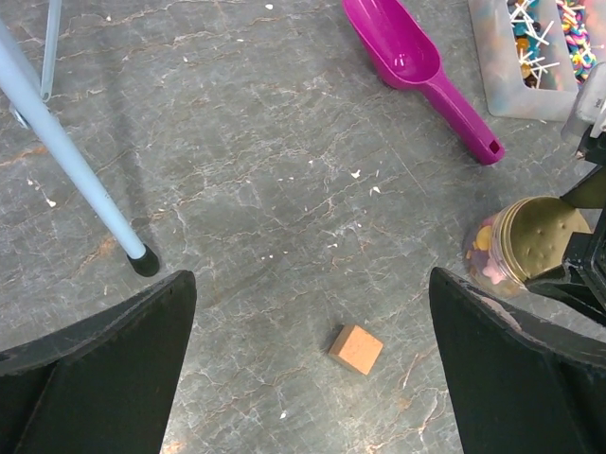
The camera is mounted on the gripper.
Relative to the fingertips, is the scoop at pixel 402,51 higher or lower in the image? In the image, the scoop at pixel 402,51 appears higher than the fingertips.
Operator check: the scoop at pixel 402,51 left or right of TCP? For the scoop at pixel 402,51, it's right.
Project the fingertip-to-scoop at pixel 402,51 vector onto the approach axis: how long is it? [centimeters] The scoop at pixel 402,51 is 33.1 centimeters ahead.
